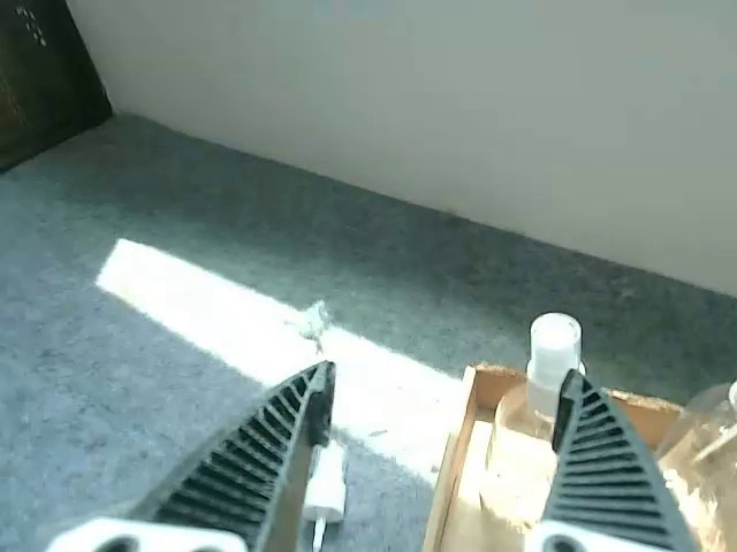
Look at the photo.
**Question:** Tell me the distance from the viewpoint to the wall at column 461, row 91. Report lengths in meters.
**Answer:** About 0.374 m.

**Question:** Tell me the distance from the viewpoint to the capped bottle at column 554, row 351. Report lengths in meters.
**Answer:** About 0.188 m.

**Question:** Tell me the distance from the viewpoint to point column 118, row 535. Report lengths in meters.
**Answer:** About 0.070 m.

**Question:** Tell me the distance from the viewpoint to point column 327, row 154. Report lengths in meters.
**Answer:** About 0.483 m.

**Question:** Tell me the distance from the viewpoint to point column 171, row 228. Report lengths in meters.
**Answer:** About 0.473 m.

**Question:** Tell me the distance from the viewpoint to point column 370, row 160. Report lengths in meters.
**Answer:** About 0.463 m.

